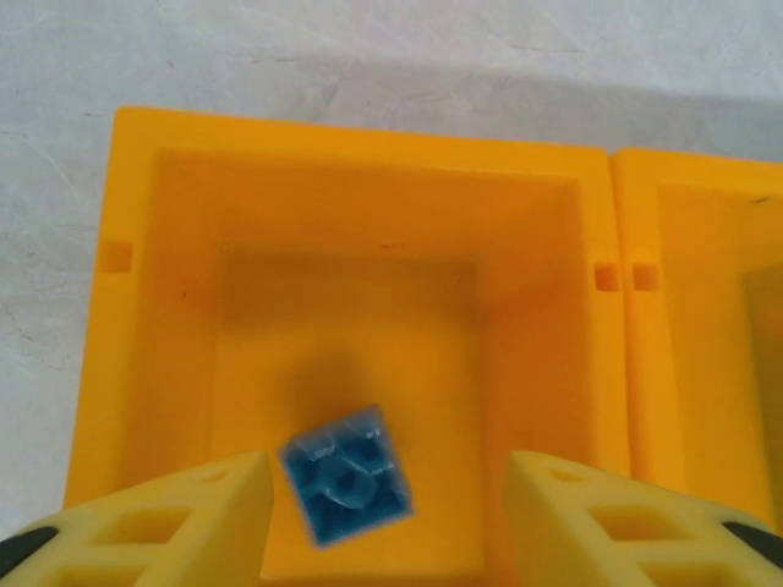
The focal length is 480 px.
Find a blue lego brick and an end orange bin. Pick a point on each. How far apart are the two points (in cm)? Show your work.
Blue lego brick: at (349, 482), depth ≈ 14.2 cm
End orange bin: at (297, 275), depth ≈ 17.9 cm
Offset across the image ≈ 6.6 cm
Depth offset = 17.9 - 14.2 = 3.7 cm
Straight-line distance = √(offset across the image² + depth offset²) = √(6.6² + 3.7²) = 7.6 cm
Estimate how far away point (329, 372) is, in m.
0.18
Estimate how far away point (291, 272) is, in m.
0.18
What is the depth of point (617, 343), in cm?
11.2
